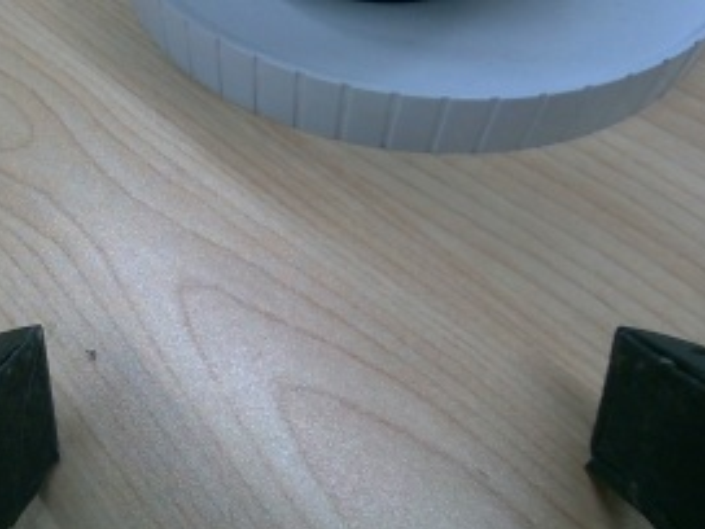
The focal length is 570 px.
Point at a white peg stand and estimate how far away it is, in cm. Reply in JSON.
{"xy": [444, 76], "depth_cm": 11.8}
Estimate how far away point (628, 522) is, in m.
0.090
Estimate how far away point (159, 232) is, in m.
0.116
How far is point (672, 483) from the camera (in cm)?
7.2
